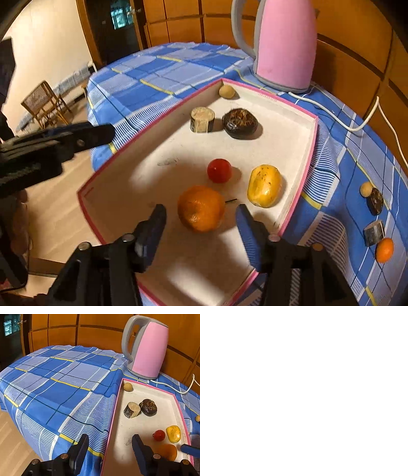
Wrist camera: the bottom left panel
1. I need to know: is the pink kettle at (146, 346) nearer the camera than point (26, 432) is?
No.
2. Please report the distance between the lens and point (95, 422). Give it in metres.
0.212 m.
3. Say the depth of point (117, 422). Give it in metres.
0.218 m.
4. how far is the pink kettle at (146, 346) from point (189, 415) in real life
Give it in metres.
0.296 m.
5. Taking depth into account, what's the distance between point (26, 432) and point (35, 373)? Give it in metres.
0.263 m.
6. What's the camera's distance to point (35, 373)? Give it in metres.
0.372 m.
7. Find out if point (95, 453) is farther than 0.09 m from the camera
Yes.
